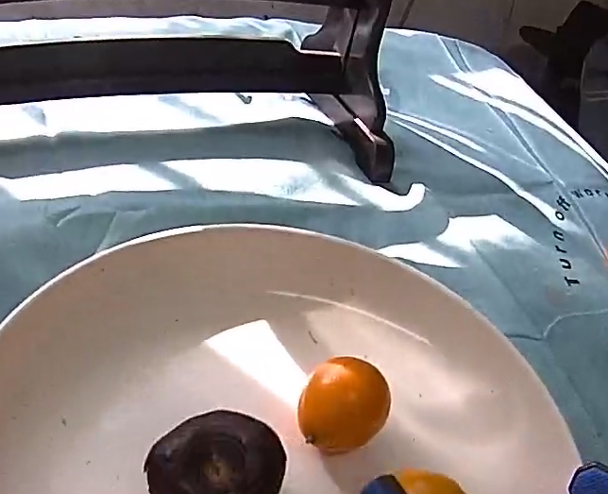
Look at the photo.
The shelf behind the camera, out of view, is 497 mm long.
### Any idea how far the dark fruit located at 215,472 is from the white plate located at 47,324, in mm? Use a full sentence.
The estimated distance from the white plate located at 47,324 to the dark fruit located at 215,472 is 89 mm.

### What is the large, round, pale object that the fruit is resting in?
A wide dish

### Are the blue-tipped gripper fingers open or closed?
Open

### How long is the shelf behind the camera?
The shelf is 497 mm long.

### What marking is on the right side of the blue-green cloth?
Dark printed lettering

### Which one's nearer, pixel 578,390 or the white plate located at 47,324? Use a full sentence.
Pixel 578,390 and the white plate located at 47,324 differ in depth, and the closer of them is the white plate located at 47,324.

